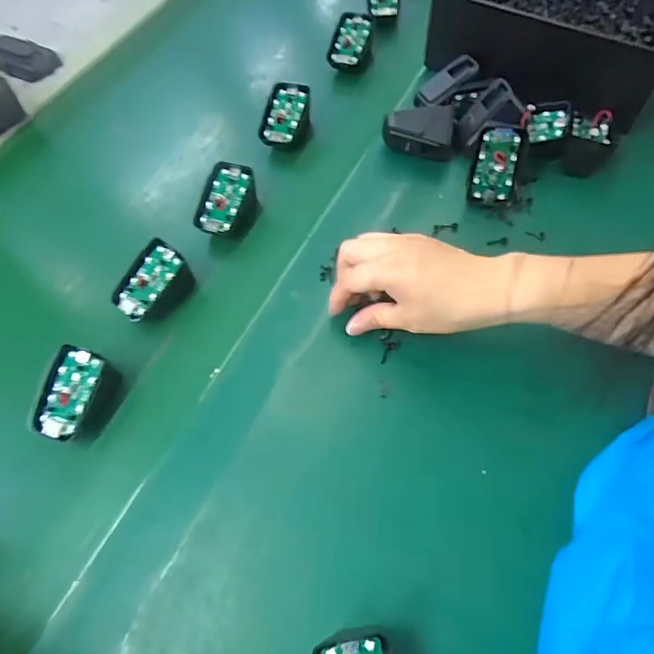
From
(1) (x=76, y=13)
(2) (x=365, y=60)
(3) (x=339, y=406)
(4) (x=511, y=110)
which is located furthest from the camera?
(1) (x=76, y=13)

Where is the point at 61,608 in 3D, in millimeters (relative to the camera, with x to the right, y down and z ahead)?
(-175, 185, 326)

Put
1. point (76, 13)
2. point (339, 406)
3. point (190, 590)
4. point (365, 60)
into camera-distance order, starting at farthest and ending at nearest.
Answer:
1. point (76, 13)
2. point (365, 60)
3. point (339, 406)
4. point (190, 590)

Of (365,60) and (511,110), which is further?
(365,60)

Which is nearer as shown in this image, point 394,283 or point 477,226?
point 394,283

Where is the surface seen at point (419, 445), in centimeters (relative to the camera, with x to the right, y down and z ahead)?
(6.7, 8.5, 35.2)

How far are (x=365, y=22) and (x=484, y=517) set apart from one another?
0.541 m

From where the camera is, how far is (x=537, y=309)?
0.311 m

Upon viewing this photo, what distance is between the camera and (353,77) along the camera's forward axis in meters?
0.558

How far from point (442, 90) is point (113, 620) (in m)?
0.531

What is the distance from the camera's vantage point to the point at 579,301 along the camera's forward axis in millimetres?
302

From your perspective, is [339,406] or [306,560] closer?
[306,560]

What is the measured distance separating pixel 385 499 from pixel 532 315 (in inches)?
6.23

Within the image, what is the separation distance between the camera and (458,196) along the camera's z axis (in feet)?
1.500

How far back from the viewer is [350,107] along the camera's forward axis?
562mm

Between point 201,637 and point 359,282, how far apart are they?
244 mm

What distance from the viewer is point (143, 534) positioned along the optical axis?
0.340m

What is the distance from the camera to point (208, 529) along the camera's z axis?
0.334 meters

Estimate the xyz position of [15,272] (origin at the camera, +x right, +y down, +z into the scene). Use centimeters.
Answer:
(-47.7, -8.3, 73.7)

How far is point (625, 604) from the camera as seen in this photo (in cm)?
19.6

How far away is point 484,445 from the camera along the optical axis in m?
0.344

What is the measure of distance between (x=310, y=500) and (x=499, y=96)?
1.284 ft

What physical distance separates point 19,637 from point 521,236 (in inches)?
18.94
